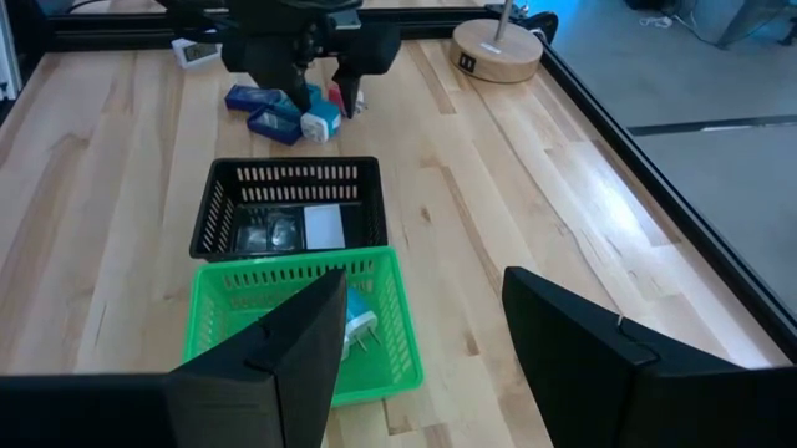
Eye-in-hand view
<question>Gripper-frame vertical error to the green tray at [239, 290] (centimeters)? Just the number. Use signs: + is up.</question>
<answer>-10.9</answer>
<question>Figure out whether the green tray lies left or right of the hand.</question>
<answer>left</answer>
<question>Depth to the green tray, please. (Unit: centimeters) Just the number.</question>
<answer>32.2</answer>
